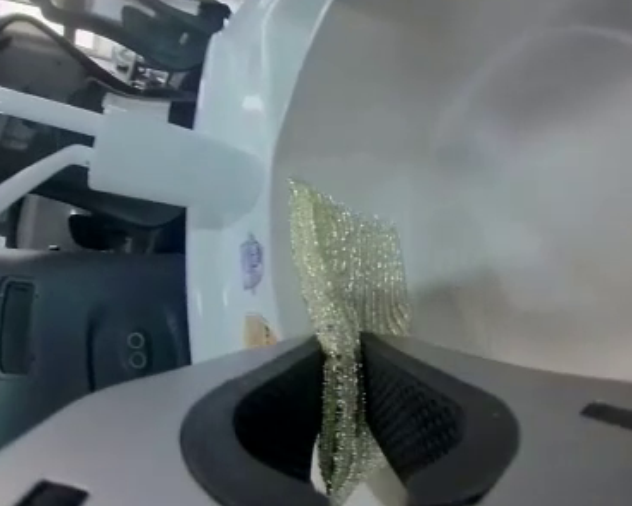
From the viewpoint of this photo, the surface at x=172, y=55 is 68.3 cm away.
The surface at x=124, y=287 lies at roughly 33.3 cm from the camera.
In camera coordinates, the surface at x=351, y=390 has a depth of 10.4 cm.
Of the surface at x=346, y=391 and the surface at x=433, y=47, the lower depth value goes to the surface at x=346, y=391.
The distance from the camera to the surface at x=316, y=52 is 14.1 cm.
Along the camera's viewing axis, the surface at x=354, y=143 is 16.9 cm out.
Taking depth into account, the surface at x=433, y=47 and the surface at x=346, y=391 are 21.3 cm apart.
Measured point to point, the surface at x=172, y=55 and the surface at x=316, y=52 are 91.3 cm apart.
